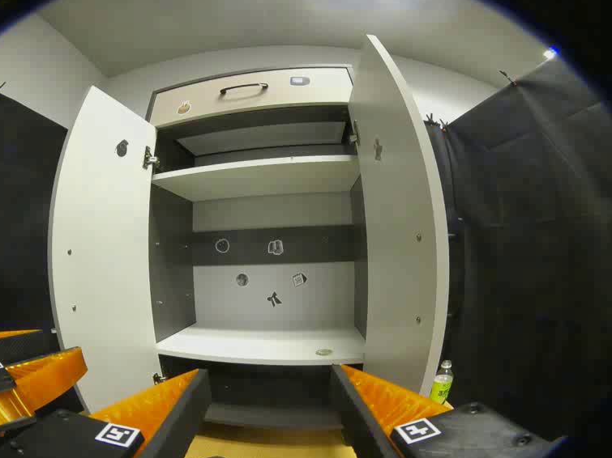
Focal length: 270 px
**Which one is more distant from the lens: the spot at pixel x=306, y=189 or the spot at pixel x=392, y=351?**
spot at pixel x=306, y=189

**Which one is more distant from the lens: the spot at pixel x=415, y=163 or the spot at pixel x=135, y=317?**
spot at pixel x=135, y=317

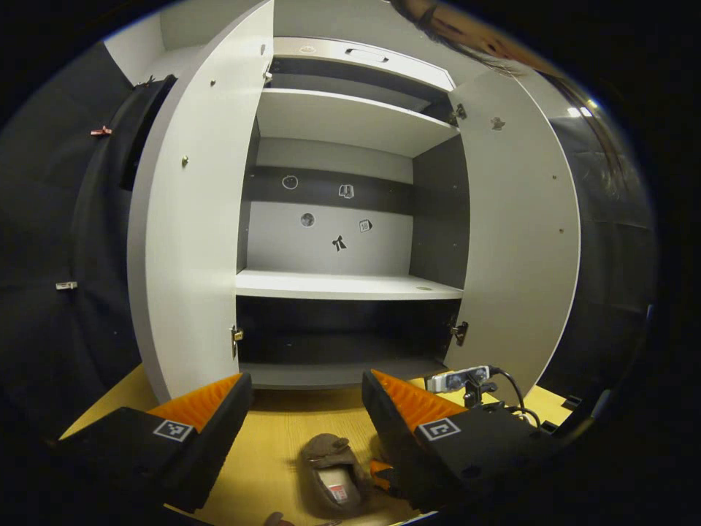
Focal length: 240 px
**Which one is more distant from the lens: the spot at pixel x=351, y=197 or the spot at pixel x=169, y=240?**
spot at pixel x=351, y=197

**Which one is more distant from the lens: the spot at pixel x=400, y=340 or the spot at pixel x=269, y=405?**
spot at pixel x=400, y=340

